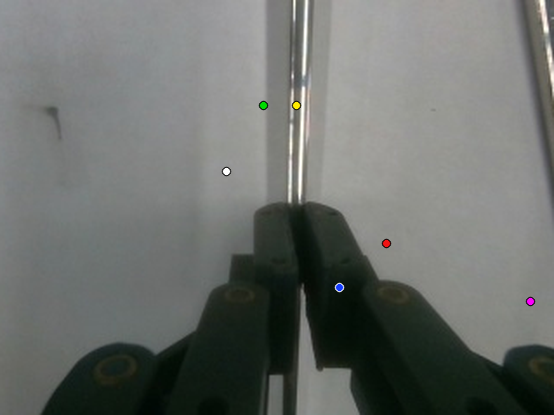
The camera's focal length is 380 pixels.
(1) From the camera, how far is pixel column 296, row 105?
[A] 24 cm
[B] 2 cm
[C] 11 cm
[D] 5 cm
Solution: [C] 11 cm
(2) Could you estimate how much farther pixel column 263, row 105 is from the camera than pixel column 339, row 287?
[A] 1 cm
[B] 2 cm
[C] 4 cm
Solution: [C] 4 cm
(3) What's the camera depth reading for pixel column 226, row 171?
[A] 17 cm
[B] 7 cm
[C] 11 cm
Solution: [C] 11 cm
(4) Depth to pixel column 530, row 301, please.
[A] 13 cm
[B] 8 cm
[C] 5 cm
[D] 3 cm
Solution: [A] 13 cm
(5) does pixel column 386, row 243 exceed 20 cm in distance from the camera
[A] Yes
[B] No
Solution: [B] No
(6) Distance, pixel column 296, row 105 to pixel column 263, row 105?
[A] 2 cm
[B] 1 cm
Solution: [B] 1 cm
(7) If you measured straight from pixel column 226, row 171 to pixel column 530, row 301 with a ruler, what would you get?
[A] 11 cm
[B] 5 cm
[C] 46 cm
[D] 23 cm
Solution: [A] 11 cm
